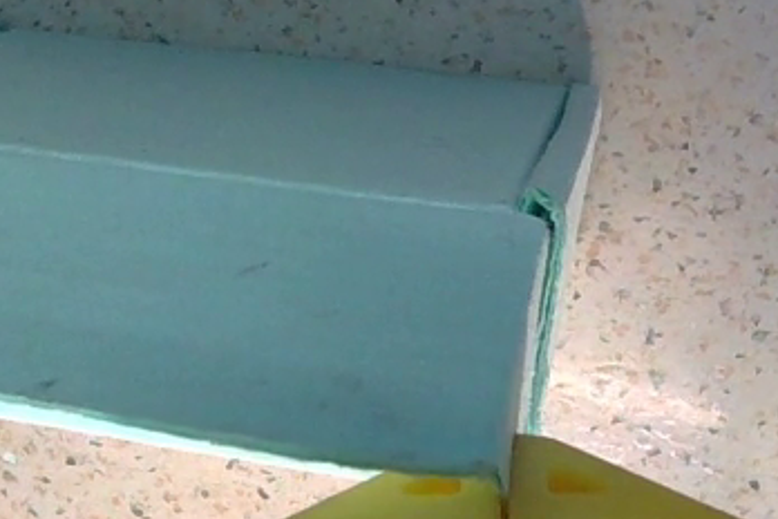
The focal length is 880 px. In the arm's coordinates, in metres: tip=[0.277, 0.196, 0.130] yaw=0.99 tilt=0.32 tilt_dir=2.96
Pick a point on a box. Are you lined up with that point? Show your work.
Box: pixel (251, 253)
Going straight down, the gripper lands at: (568, 222)
Error right in the image ≈ -0.031 m
Error up in the image ≈ 0.022 m (measured parallel to the ground, though from here the point appears below the landing spot)
Image right, in the arm's axes = (cos(yaw), sin(yaw)) = (cos(0.99), sin(0.99)) = (0.549, 0.836)
Image up, in the arm's axes = (-sin(yaw), cos(yaw)) = (-0.836, 0.549)
Move = error right × image right + error up × image up = -0.031 × (0.549, 0.836) + 0.022 × (-0.836, 0.549) = (-0.035, -0.014) m
New position = tip + move = (0.277, 0.196) + (-0.035, -0.014) = (0.242, 0.182) m
Length of the move = √((-0.035)² + (-0.014)²) = 0.038 m
Lined up (within 0.02 m)? 0.038 ≥ 0.02, so no
